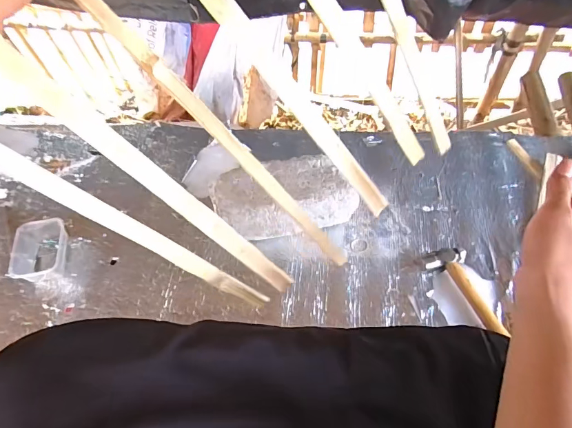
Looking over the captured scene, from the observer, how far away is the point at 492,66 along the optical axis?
49.09 inches

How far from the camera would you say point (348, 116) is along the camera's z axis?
4.992ft

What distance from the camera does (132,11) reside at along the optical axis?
3.533ft

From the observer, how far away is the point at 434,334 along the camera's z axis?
0.435 metres

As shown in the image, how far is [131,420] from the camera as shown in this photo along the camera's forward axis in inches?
14.88

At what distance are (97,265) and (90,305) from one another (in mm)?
72

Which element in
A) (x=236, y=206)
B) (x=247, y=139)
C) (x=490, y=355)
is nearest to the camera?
(x=490, y=355)

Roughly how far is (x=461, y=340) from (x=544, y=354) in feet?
0.306

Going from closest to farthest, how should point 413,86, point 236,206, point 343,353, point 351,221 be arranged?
1. point 343,353
2. point 236,206
3. point 351,221
4. point 413,86

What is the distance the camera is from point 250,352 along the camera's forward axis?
42.9 centimetres

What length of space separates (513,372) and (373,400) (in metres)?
0.131

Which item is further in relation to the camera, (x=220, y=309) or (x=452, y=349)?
(x=220, y=309)

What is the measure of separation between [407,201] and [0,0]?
0.649 meters

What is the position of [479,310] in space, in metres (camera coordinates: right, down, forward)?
(0.297, 0.148, 0.607)

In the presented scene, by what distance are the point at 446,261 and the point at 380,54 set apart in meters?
1.021

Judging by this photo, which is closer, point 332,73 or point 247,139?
point 247,139

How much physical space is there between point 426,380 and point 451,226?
372 millimetres

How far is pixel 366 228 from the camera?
0.715 metres

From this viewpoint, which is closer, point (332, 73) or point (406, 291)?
point (406, 291)

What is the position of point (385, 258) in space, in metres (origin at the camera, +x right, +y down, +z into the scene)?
(0.173, 0.077, 0.684)

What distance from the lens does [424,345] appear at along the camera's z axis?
16.86 inches

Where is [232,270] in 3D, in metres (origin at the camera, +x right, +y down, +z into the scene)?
(-0.095, 0.100, 0.694)

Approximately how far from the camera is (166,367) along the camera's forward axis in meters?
0.410
